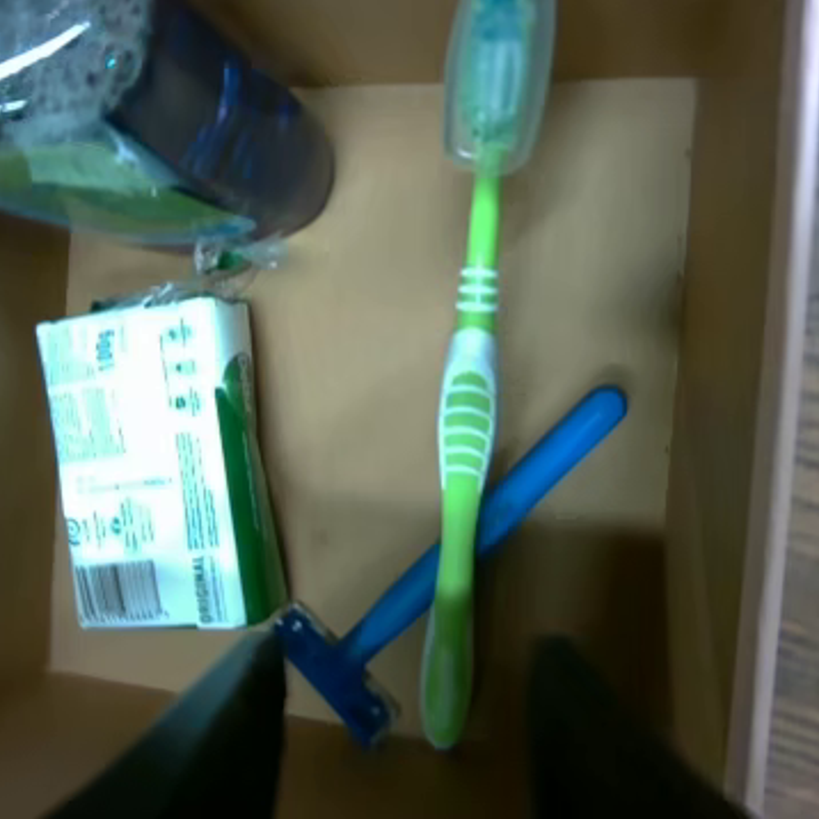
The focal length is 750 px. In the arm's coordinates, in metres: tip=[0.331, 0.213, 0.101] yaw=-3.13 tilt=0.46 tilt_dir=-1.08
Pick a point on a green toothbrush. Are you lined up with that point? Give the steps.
Green toothbrush: at (497, 74)
Going straight down, the gripper lands at: (468, 544)
Offset right in the image ≈ 0.009 m
Offset up in the image ≈ 0.092 m
Image right, in the arm's axes = (cos(yaw), sin(yaw)) = (cos(-3.13), sin(-3.13)) = (-1.000, -0.012)
Image up, in the arm's axes = (-sin(yaw), cos(yaw)) = (0.012, -1.000)
Move = offset right × image right + offset up × image up = 0.009 × (-1.000, -0.012) + 0.092 × (0.012, -1.000) = (-0.008, -0.092) m
Goal = tip + move = (0.331, 0.213) + (-0.008, -0.092) = (0.323, 0.121) m
Distance to move = √((-0.008)² + (-0.092)²) = 0.092 m
Lined up (within 0.02 m)? 0.092 ≥ 0.02, so no
